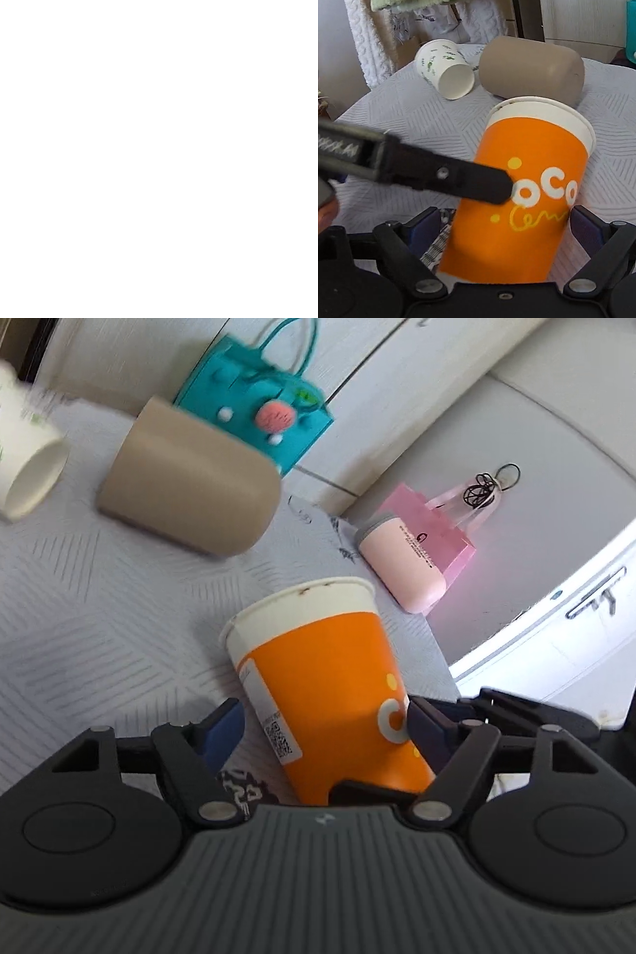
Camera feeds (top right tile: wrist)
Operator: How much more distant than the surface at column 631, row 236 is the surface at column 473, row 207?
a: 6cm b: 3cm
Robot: a: 6cm
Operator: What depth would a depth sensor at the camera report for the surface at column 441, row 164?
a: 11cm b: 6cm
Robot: a: 11cm
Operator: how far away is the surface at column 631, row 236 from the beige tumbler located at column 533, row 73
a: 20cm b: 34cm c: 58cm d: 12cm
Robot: a: 20cm
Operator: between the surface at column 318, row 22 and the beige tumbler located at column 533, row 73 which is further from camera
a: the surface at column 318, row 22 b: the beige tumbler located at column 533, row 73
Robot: a: the surface at column 318, row 22
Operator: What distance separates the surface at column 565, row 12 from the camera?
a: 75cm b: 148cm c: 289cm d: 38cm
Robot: a: 75cm
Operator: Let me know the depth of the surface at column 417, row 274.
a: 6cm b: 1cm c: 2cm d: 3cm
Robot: a: 6cm
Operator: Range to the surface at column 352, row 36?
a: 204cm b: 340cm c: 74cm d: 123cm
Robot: d: 123cm
